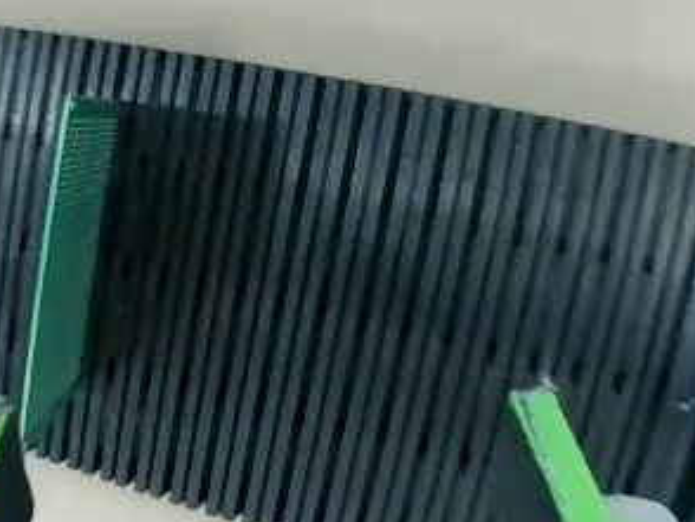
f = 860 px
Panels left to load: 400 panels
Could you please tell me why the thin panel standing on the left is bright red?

The panel on the left is actually green, not red.

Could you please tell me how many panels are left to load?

400 panels

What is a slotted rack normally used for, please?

It is normally used to hold thin, flat items upright and apart from one another.

How far from the camera would you say the point @ (69, 275) is? [centimetres] Answer in JSON.

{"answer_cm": 30.0}

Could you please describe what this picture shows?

A dark slotted rack rests on a pale surface with a thin green panel standing in it near the left, while bright green gripper fingertips reach in from the lower edges.

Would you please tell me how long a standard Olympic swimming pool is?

50 metres

